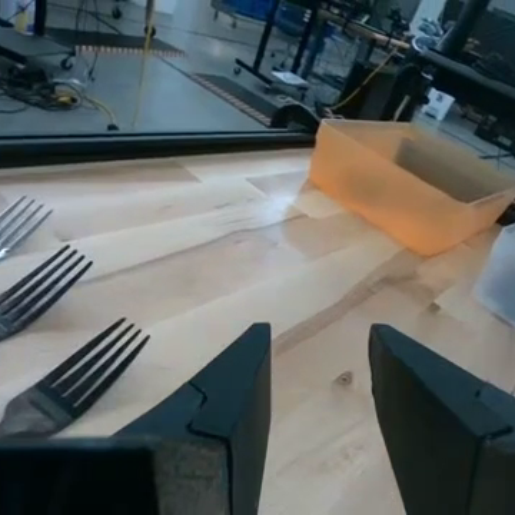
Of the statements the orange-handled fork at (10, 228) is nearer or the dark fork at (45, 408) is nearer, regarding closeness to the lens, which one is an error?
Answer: The orange-handled fork is nearer.
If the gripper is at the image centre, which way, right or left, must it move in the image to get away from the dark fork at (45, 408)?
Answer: Right.
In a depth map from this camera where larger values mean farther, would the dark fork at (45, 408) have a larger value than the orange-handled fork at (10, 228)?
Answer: No.
